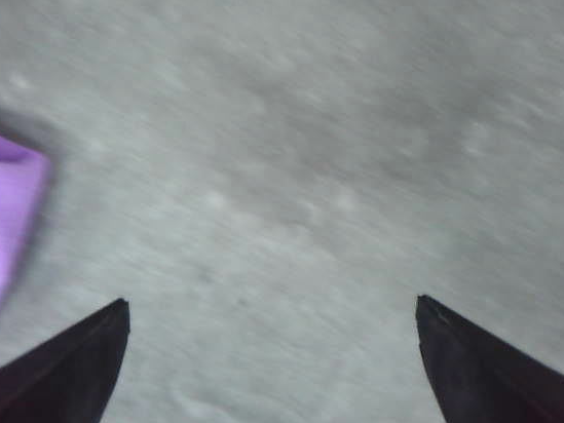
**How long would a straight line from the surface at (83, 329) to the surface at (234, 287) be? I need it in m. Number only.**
0.140

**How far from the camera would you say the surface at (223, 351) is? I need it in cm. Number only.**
24.2

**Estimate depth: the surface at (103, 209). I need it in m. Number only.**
0.247

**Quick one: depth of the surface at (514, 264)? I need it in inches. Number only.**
9.0

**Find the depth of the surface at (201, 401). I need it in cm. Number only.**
24.3

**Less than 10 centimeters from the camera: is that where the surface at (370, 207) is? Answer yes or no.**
No.

